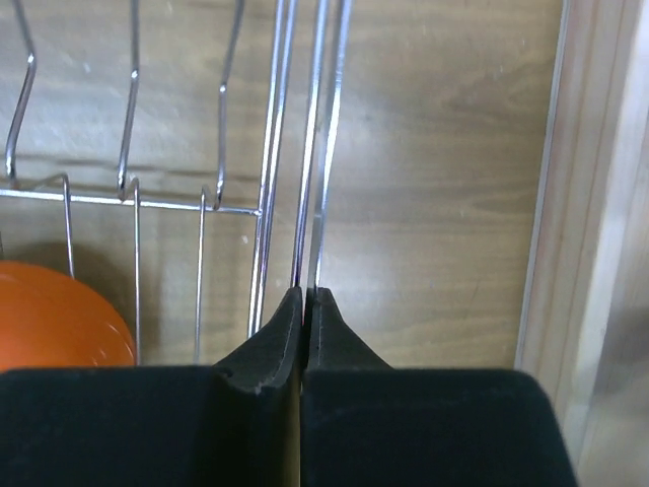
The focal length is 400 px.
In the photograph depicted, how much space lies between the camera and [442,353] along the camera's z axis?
0.275 metres

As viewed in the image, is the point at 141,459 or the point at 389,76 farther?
the point at 389,76

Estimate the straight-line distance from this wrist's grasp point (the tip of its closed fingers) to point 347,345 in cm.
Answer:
5.9

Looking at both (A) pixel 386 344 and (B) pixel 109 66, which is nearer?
(B) pixel 109 66

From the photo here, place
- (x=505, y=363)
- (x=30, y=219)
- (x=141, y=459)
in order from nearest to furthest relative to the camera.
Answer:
1. (x=141, y=459)
2. (x=30, y=219)
3. (x=505, y=363)

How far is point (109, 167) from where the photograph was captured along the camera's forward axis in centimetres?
20.5

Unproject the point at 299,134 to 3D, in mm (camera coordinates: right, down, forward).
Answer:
(-15, -61, 219)

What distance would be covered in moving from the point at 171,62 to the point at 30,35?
0.204ft

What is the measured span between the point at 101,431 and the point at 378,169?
21.5 cm

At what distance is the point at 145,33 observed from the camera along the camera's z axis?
0.192m

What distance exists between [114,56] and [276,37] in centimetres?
8.0

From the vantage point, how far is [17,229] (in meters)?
0.204

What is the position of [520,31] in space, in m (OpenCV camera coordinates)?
(0.111, -0.123, 0.227)

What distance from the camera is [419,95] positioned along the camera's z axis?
225 millimetres

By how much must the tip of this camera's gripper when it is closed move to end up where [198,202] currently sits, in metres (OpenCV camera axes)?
(-0.065, -0.043, 0.069)

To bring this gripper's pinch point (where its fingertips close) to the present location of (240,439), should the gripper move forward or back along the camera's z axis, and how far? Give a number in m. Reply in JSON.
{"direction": "back", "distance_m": 0.098}

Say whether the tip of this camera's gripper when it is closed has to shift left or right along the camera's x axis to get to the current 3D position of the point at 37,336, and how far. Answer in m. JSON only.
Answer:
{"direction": "left", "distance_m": 0.115}

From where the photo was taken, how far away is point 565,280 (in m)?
0.238

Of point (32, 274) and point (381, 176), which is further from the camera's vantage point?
point (381, 176)

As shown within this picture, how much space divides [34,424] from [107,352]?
0.579 feet

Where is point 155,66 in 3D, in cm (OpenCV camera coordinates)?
(-8.6, -8.9, 19.7)

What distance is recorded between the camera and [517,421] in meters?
0.031

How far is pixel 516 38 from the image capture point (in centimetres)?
22.7

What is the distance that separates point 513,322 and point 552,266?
0.172 feet

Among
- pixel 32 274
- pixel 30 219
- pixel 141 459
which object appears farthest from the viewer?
pixel 30 219

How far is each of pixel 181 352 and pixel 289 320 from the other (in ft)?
0.511

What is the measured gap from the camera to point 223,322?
23.9 cm
